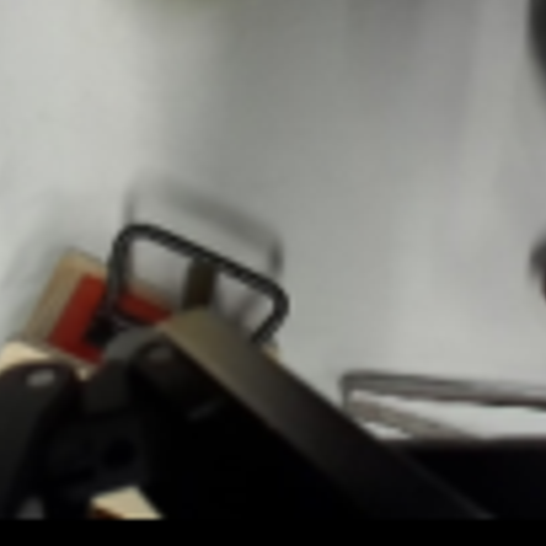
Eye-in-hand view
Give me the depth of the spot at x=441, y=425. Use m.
I'd estimate 0.473 m.
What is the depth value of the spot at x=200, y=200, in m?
It's roughly 0.395 m from the lens.
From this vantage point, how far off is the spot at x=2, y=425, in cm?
About 9.3 cm from the camera.
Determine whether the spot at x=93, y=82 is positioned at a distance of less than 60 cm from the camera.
Yep
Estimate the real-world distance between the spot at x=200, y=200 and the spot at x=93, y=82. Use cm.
That's roughly 9.4 cm.
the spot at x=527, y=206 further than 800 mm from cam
Nope
